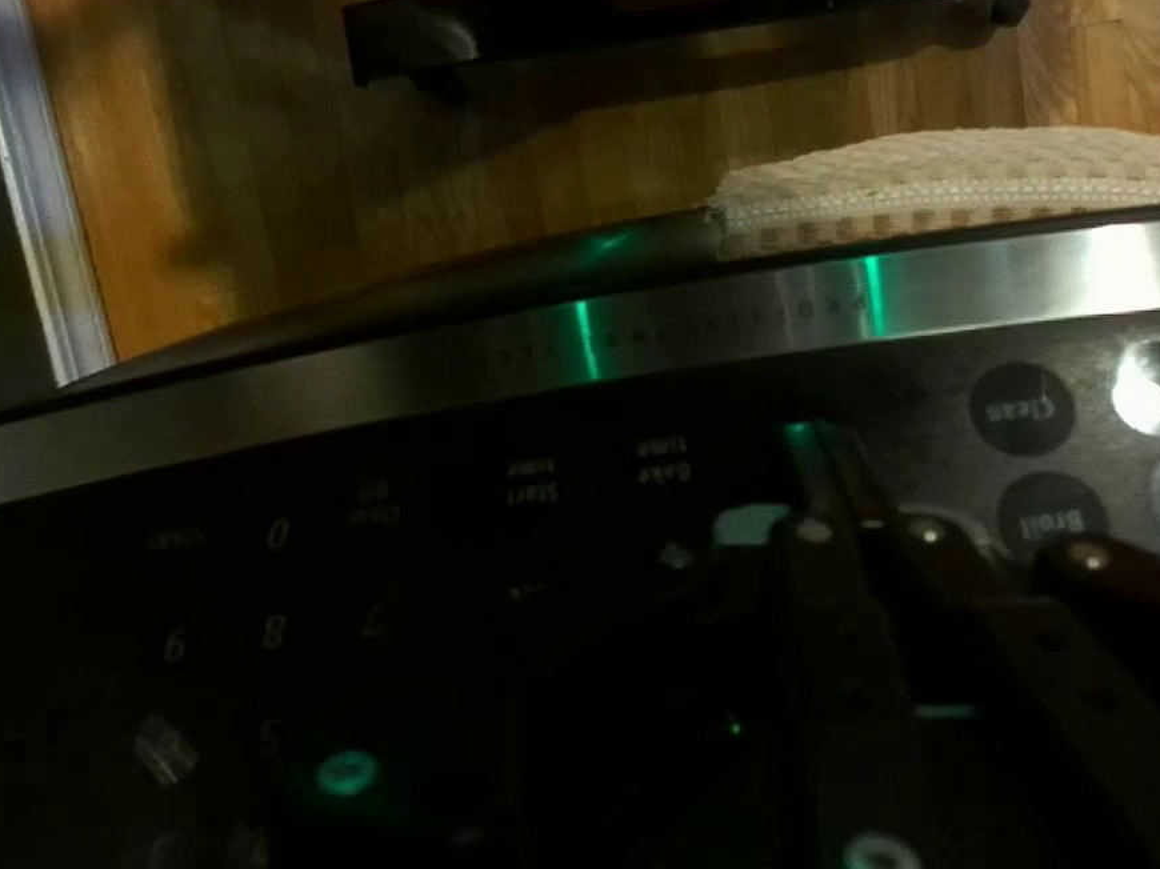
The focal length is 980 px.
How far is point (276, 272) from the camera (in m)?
1.102
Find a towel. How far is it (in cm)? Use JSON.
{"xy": [956, 189], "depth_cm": 32.4}
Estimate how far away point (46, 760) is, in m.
0.181
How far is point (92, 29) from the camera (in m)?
1.078
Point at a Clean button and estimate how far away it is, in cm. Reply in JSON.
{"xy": [1020, 408], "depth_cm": 18.0}
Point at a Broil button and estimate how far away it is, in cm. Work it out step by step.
Location: (1046, 509)
Endpoints: (999, 529), (1094, 491)
Apparent span = sqrt((1094 - 999)**2 + (529 - 491)**2) = 102 px
Actual span ~ 1.8 cm
Depth = focal length * actual span / apparent span = 980 * 1.8 / 102 = 17.3 cm
